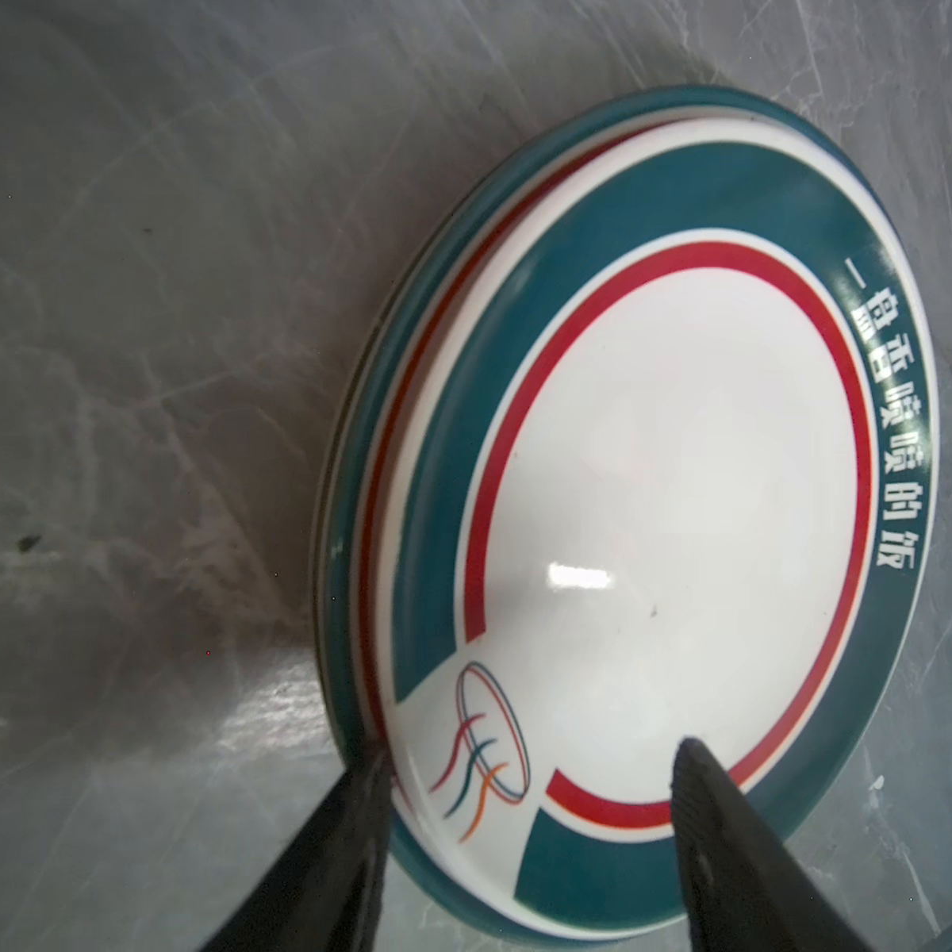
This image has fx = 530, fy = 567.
1. The plate at (626, 533), relative to the gripper: left side or right side? Format: JSON
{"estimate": "right"}
2. How far does the hand have to reach forward to get level with the plate at (626, 533) (centimetres)? Format: JSON
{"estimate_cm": 5}
